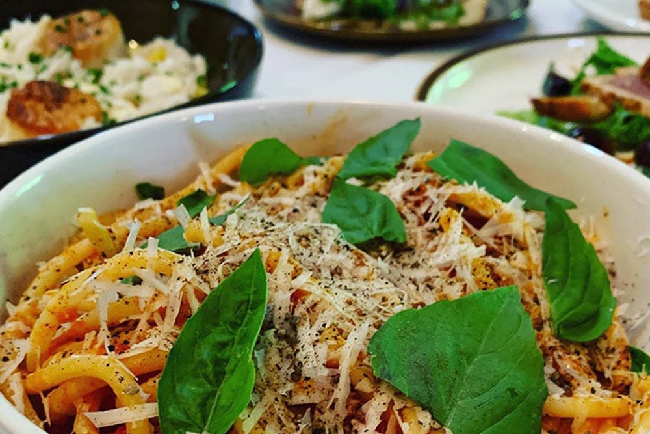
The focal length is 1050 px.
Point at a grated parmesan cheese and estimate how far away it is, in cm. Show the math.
Pixel: (123, 414)
Edges: (89, 420), (157, 409)
Size in the image = √((157 - 89)² + (420 - 409)²) = 69 px
Actual size ≈ 1.8 cm
Depth = focal length × actual size / size in the image = 1050 × 1.8 / 69 = 27.4 cm
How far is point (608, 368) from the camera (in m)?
0.299
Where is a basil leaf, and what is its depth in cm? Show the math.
Pixel: (489, 175)
Edges: (441, 154), (573, 207)
Size in the image = √((573 - 441)² + (207 - 154)²) = 142 px
Actual size ≈ 4.6 cm
Depth = focal length × actual size / size in the image = 1050 × 4.6 / 142 = 34.0 cm
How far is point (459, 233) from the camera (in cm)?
31.4
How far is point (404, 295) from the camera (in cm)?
29.5
